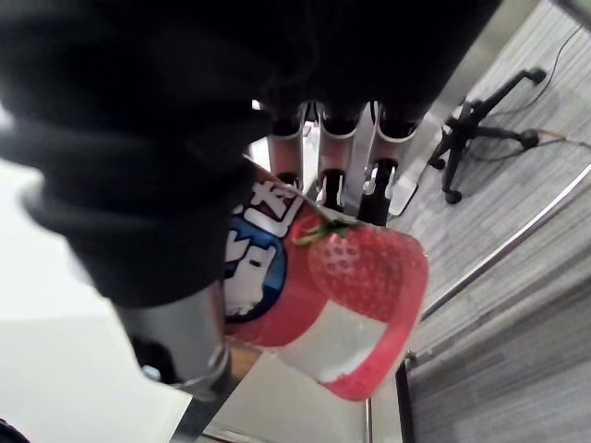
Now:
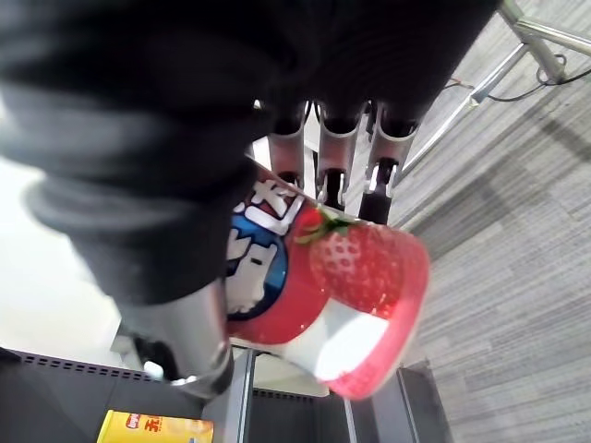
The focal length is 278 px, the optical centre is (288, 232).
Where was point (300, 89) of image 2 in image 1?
on the gripper
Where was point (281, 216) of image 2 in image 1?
moved
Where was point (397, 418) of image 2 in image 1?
out of view
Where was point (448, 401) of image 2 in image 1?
out of view
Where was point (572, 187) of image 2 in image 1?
out of view
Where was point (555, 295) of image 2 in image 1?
out of view
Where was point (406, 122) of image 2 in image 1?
on the gripper
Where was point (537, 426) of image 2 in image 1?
out of view
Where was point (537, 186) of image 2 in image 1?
out of view
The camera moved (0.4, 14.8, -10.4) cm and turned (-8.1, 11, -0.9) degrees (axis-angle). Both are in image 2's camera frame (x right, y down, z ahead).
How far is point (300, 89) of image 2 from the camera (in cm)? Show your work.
Same point in image 1: it moves with the camera, so can't triangulate
Depth by eye ≈ 8.7 cm
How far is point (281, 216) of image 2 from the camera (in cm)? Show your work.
Same point in image 1: it moved, so can't triangulate
Depth by eye ≈ 9.1 cm
